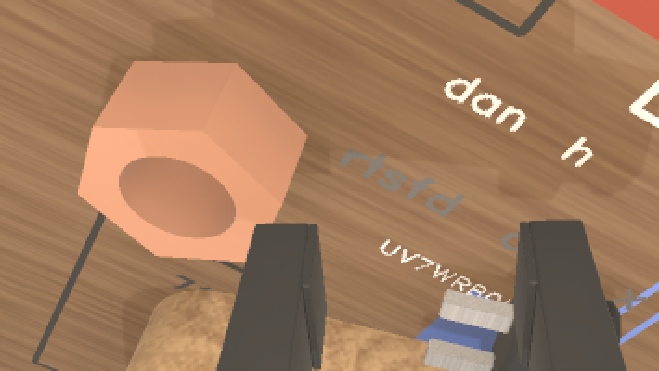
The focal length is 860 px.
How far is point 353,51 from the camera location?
166 millimetres

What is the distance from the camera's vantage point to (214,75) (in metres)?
0.174

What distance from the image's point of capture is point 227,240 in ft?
0.608

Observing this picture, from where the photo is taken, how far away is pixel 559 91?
16.1 centimetres

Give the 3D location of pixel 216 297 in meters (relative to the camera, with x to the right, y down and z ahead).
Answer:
(-0.030, 0.030, 0.237)

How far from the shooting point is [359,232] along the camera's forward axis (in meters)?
0.206

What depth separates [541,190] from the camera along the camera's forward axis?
18.2cm

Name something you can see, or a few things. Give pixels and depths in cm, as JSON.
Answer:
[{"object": "nut", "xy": [205, 134], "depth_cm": 16.3}]

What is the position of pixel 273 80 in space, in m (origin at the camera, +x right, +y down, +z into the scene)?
(-0.011, -0.021, 0.177)

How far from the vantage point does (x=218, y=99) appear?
16.8cm

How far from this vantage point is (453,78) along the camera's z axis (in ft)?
0.542
